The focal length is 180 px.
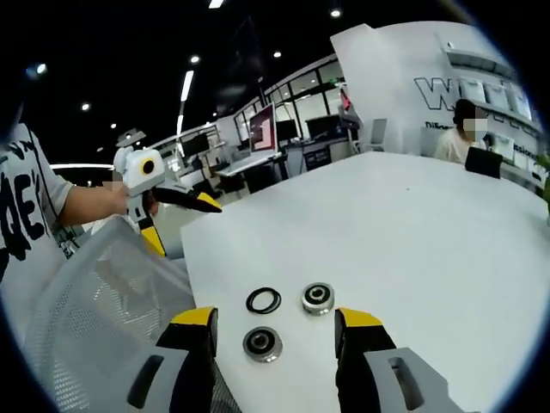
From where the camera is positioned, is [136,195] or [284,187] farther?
[284,187]

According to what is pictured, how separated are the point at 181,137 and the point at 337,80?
4.11 meters

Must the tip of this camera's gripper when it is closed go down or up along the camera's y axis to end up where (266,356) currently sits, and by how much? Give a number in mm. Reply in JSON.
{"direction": "down", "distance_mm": 80}

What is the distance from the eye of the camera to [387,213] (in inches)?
14.06

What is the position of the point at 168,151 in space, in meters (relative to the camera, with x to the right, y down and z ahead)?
(-2.974, -1.829, 4.098)

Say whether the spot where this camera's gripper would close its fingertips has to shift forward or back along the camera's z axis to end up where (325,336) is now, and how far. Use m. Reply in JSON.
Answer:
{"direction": "forward", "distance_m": 0.042}

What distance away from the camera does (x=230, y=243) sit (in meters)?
0.40

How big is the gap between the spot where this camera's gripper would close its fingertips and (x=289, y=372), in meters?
0.10

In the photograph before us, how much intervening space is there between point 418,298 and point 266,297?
210 millimetres

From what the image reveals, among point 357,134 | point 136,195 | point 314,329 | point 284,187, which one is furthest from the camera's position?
point 357,134

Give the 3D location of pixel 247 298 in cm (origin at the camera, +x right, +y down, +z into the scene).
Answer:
(-4.2, 11.6, 24.3)

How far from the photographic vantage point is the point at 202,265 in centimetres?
34.6

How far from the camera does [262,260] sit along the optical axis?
1.055 feet

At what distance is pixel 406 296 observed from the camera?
0.18 meters

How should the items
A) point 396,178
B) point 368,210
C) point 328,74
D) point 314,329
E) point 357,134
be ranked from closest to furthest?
point 314,329 → point 368,210 → point 396,178 → point 357,134 → point 328,74

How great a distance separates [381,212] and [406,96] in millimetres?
2223

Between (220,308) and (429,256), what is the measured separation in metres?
0.34

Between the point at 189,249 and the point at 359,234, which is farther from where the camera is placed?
the point at 189,249

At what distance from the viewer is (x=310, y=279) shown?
0.838 feet

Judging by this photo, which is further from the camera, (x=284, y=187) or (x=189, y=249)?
(x=284, y=187)

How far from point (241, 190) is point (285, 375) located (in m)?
3.39

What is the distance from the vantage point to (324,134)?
2.28 m

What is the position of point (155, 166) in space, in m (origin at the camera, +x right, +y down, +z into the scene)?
(-0.193, -0.083, 0.235)

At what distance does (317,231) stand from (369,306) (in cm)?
19.8

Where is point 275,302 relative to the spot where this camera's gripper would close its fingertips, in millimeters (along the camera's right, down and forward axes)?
(-6, 51, 102)

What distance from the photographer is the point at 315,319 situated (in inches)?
7.54

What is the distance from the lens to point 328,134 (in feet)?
7.57
